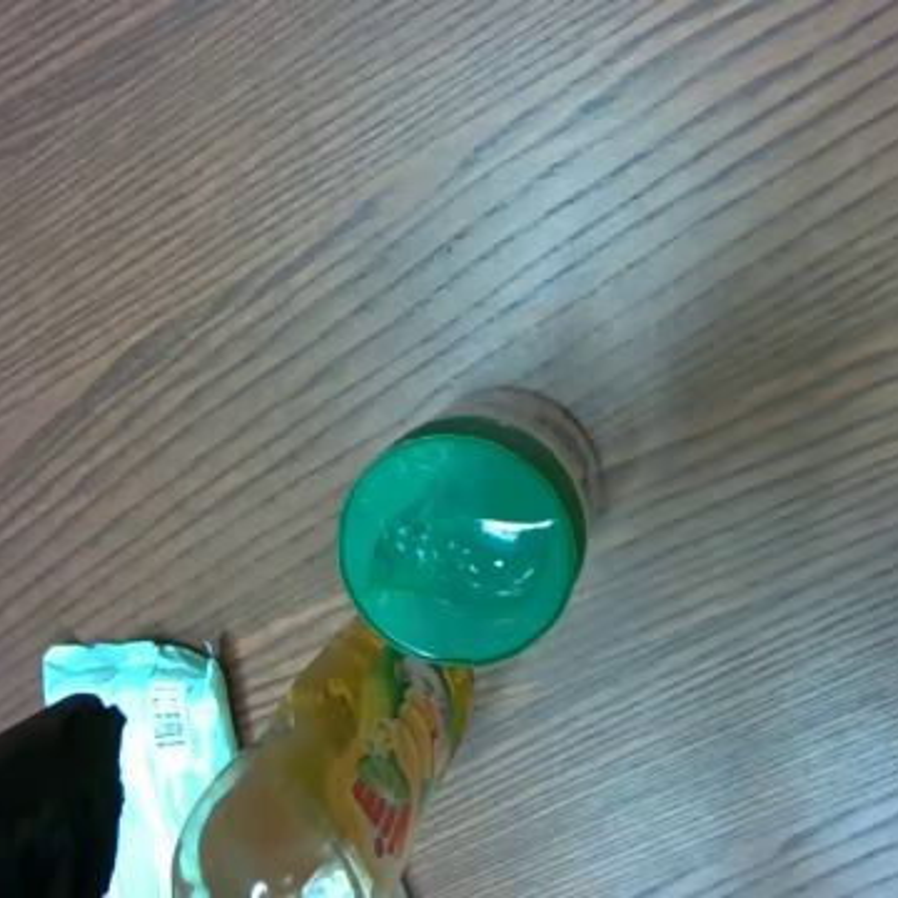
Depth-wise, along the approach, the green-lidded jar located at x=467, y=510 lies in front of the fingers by 11 cm.
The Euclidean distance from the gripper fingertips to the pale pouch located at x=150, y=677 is 27 cm.
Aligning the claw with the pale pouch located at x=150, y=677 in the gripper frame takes 15 cm to the left and 14 cm down.
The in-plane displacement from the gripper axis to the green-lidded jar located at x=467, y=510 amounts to 2 cm to the left and 3 cm down.
